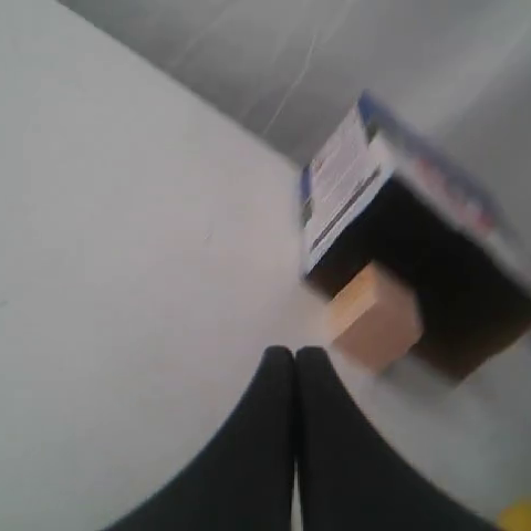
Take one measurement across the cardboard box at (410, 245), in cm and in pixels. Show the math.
Physical size ~ 33.7 cm
Endpoints: (309, 164), (521, 333)
Size in the image = sqrt((521 - 309)**2 + (333 - 164)**2) = 271 px
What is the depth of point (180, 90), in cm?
73.8
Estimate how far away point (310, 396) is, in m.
0.09
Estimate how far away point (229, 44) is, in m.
0.77
